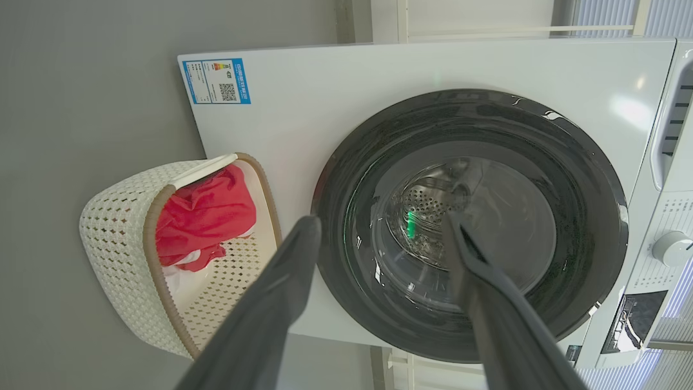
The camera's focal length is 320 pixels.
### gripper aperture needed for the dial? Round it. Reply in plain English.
Somewhere near 2 inches.

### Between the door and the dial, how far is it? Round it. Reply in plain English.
Just about 6 inches.

